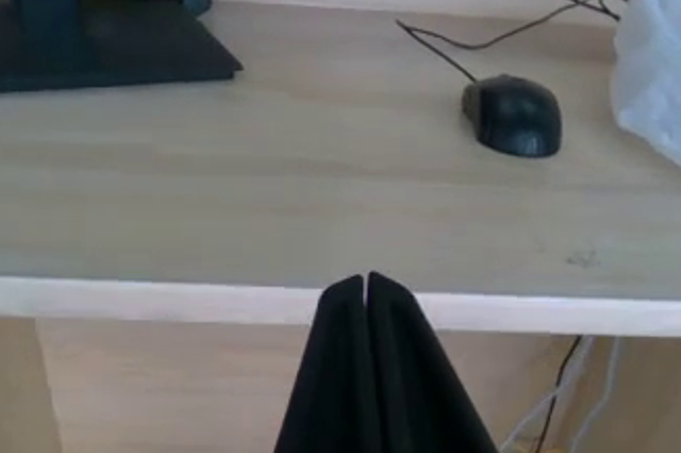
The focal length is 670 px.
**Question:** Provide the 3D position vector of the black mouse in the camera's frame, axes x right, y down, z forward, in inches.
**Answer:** [4.9, -5.3, 16.1]

